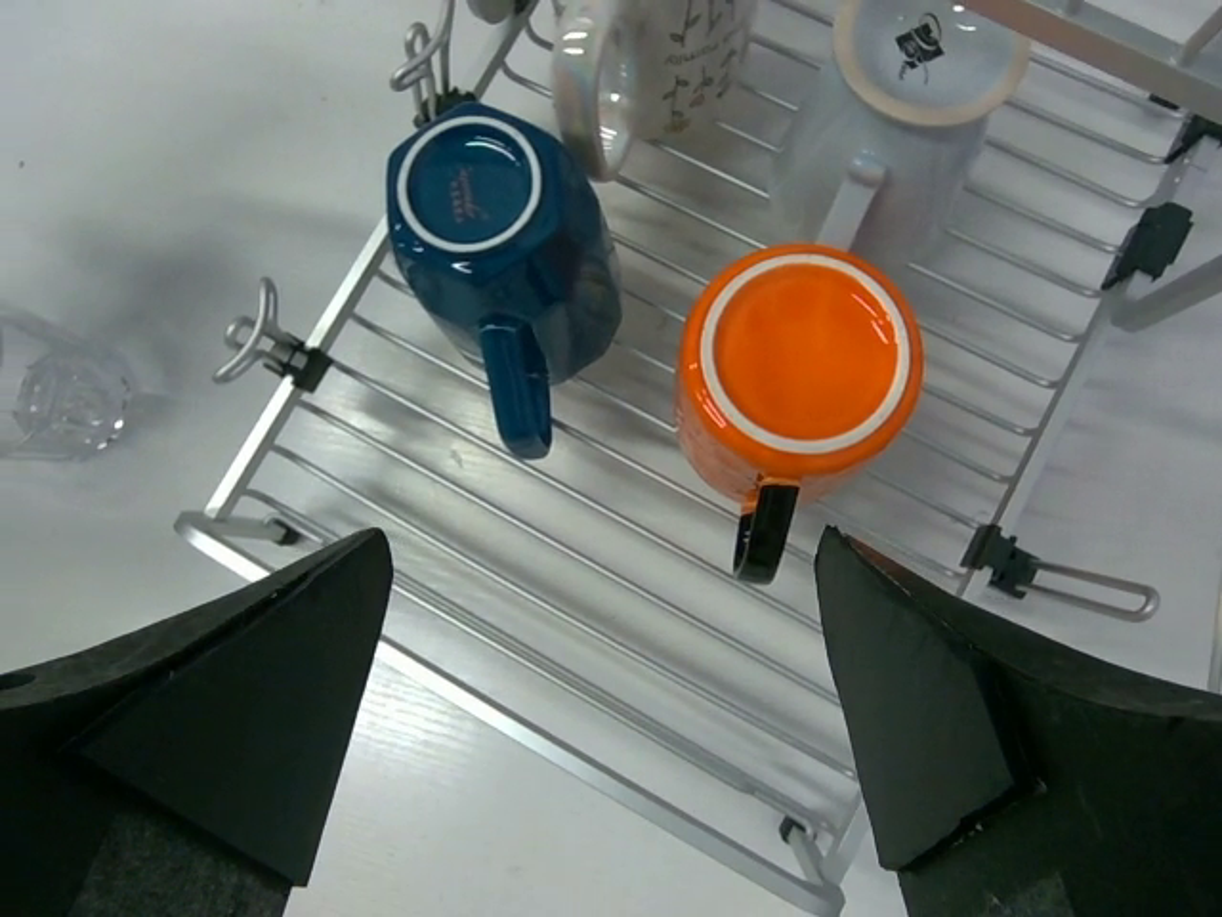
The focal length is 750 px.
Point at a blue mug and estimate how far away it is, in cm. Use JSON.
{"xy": [499, 228], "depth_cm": 23.7}
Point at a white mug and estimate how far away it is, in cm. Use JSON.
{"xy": [884, 142], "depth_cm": 26.7}
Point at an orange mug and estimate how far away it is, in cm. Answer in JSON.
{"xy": [799, 352], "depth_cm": 25.2}
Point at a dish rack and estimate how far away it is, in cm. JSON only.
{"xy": [569, 606], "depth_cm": 37.6}
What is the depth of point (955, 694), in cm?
8.6
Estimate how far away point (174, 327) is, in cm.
41.1
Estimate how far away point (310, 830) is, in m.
0.114
